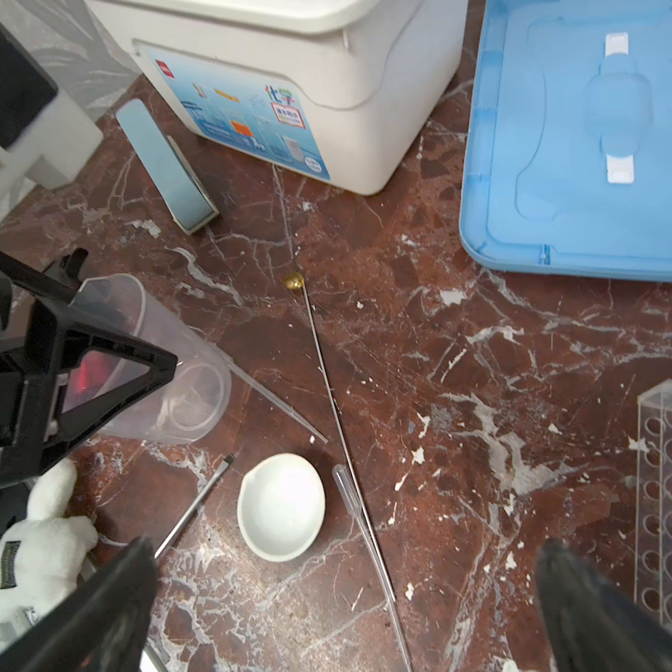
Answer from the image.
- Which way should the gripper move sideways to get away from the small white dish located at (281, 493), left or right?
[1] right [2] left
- [1] right
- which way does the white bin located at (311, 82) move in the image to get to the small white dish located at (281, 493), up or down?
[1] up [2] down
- [2] down
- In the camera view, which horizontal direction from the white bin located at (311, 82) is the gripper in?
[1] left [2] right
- [2] right
